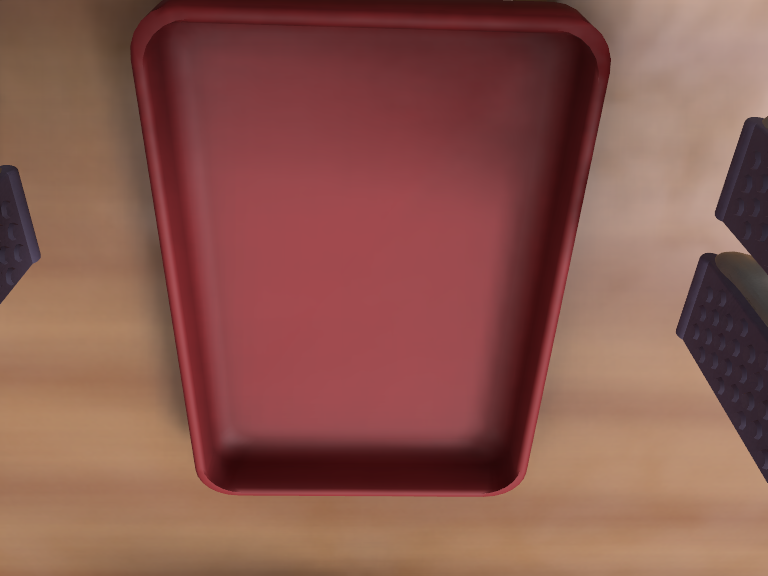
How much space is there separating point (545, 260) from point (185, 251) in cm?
8.4

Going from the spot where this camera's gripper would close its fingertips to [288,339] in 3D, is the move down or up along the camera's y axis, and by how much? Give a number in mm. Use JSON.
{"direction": "down", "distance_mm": 25}

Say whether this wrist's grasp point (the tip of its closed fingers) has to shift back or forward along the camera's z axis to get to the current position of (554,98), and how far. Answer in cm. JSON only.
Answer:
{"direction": "forward", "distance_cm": 2.4}

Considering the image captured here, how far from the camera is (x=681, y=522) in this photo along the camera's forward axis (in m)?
0.239

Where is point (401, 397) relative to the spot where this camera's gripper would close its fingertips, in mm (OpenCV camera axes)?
(7, 42, 72)

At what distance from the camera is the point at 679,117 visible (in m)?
0.161

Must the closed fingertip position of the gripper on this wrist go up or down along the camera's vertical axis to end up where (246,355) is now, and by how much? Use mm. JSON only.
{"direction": "down", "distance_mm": 30}

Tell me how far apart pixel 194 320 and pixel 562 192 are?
9.2 cm

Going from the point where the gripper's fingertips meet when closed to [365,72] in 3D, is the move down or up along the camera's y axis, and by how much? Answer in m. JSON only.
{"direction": "up", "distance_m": 0.033}

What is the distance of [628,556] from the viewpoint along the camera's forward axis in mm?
249

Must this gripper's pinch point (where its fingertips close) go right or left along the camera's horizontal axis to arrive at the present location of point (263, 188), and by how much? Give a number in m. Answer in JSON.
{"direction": "left", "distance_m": 0.025}

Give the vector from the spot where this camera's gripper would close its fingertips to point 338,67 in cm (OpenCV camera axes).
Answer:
(-0.7, -3.4, 2.0)

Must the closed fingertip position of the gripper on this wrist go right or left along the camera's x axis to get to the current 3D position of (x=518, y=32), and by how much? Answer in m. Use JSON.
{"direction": "right", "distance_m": 0.027}

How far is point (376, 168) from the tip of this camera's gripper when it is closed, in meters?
0.036

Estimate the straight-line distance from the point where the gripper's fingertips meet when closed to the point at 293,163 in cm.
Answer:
4.0

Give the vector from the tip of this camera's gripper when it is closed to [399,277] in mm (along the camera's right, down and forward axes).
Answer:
(6, 9, 50)

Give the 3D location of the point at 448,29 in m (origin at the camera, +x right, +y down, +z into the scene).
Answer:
(0.012, -0.047, 0.133)

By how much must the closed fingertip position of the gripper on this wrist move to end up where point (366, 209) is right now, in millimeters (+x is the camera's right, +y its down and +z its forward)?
(-2, -6, 39)

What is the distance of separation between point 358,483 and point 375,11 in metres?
0.127

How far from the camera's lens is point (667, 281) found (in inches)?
7.30
